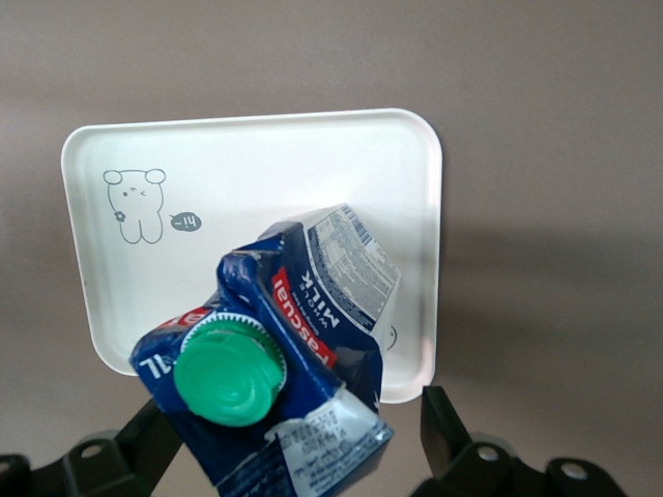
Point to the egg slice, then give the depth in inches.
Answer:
I can't spot any egg slice.
